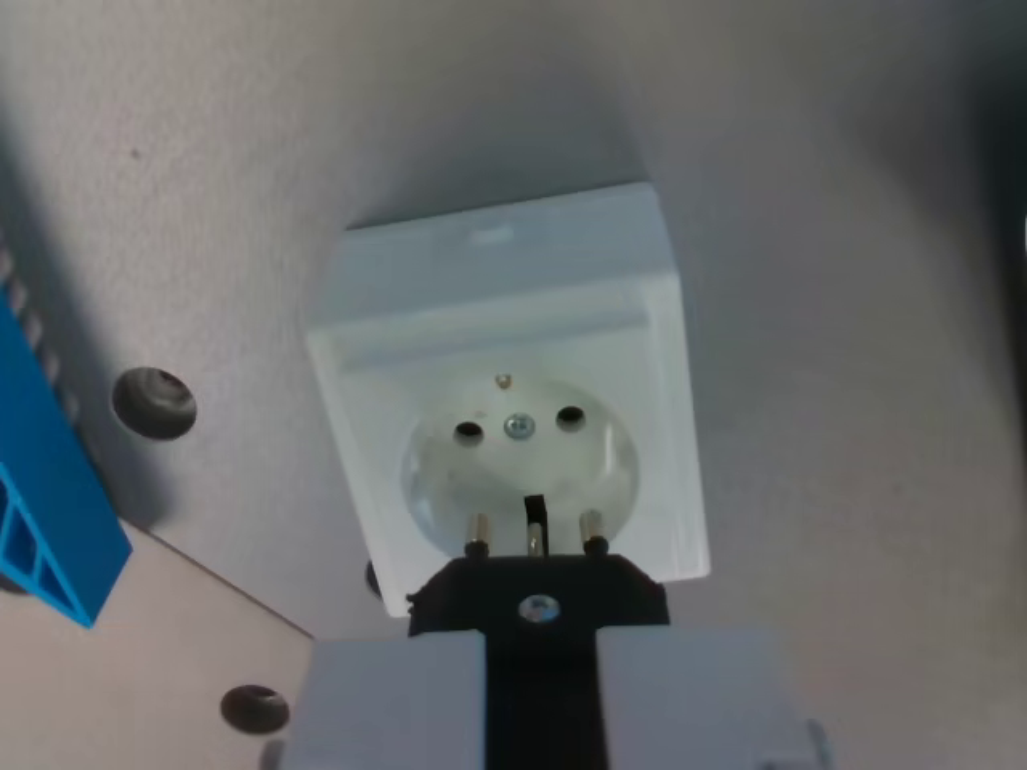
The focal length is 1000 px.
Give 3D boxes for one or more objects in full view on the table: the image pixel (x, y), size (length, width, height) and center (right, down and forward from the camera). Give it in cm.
white power socket: [485, 361], [5.7, 5.6, 4.9], [0.1, 0.1, 18.2] cm

